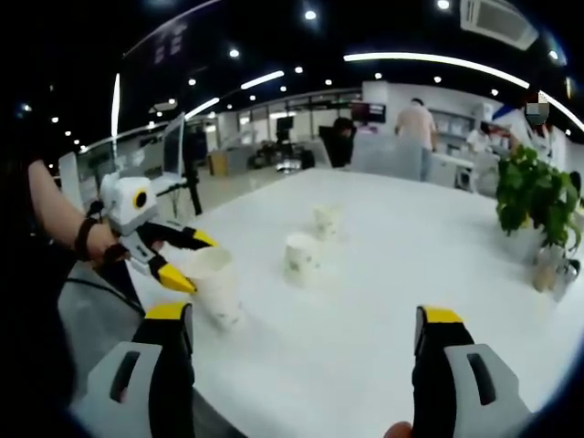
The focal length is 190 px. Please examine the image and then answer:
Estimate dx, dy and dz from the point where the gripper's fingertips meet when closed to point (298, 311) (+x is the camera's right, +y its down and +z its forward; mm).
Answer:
(-16, 85, 156)

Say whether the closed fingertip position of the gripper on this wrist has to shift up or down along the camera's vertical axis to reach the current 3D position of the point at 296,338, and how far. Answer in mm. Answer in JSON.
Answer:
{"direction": "down", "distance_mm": 108}

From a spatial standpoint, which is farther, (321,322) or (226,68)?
(226,68)

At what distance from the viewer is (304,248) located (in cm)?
30.4

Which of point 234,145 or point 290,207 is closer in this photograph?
point 290,207

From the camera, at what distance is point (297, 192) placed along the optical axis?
838 mm

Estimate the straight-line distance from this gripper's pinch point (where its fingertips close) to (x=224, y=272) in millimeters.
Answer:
132

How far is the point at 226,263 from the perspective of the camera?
0.755 feet

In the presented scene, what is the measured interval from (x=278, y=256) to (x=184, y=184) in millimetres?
454

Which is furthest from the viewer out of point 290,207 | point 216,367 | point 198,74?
point 198,74

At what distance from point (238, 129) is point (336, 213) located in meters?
6.448

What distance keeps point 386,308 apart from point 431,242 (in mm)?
266

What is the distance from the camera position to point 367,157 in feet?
3.649

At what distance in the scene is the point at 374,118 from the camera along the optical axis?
8.591 ft

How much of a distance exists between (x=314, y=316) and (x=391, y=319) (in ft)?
0.393

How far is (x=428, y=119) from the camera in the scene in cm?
177.2

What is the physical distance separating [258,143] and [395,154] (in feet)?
17.693

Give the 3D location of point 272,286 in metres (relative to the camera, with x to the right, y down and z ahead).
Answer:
(-0.053, 0.118, 0.338)

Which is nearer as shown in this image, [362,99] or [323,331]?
[323,331]

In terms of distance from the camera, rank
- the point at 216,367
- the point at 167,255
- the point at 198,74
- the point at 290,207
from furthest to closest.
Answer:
the point at 198,74 > the point at 290,207 > the point at 167,255 > the point at 216,367

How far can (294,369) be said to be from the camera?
19.3 centimetres

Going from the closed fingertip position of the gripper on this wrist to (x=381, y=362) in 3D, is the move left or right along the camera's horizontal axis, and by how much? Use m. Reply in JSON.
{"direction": "right", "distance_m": 0.092}

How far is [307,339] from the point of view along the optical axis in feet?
0.771

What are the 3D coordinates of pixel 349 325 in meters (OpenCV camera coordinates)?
(0.070, 0.151, 0.251)

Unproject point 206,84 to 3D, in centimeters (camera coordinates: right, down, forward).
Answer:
(-243.6, -353.9, 359.3)

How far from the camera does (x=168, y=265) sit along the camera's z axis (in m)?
0.188

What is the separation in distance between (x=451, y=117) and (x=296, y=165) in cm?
448.8
